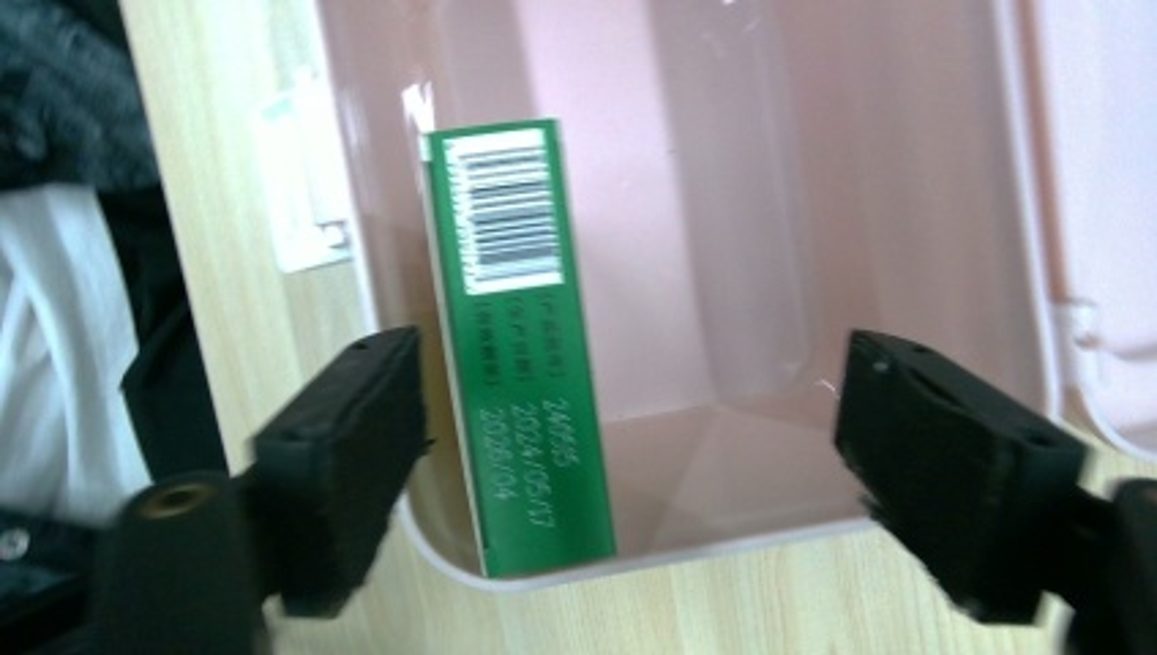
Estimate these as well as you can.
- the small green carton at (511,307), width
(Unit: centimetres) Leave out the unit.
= 2.8
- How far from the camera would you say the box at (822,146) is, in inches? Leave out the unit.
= 9.8
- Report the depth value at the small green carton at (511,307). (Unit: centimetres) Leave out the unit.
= 12.4
